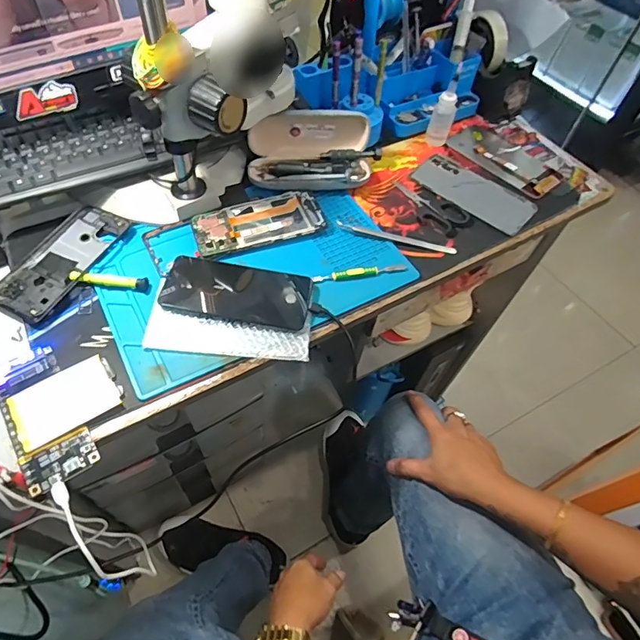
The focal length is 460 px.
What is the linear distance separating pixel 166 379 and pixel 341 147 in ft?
1.292

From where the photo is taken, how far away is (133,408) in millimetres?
422

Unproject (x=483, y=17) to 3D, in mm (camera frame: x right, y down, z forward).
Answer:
(232, -437, 688)

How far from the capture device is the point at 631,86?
5.151 ft

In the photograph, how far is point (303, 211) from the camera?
56.8 cm

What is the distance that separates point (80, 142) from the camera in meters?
0.543

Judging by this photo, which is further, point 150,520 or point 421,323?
point 150,520

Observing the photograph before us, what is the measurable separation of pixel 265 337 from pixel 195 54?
0.287 m

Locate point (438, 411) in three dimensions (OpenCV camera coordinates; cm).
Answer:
(15.8, 12.6, 64.1)

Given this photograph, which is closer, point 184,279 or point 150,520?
point 184,279

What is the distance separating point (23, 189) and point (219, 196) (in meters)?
0.227

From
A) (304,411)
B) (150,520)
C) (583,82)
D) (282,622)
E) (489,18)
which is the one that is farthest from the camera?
(583,82)

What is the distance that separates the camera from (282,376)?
1203 mm

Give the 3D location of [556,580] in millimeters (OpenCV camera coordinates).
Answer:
(251, 280, 516)

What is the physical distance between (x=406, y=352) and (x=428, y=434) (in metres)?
0.273

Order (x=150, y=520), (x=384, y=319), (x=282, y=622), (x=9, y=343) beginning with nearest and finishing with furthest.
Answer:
1. (x=9, y=343)
2. (x=282, y=622)
3. (x=384, y=319)
4. (x=150, y=520)

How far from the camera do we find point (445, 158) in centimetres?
65.9

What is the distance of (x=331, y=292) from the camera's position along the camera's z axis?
51.5 cm

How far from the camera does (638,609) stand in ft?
1.418

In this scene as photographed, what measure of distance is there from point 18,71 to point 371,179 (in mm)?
436

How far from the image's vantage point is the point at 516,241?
0.587 metres

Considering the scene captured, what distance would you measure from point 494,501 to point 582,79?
1.738 m

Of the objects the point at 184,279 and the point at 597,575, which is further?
the point at 184,279
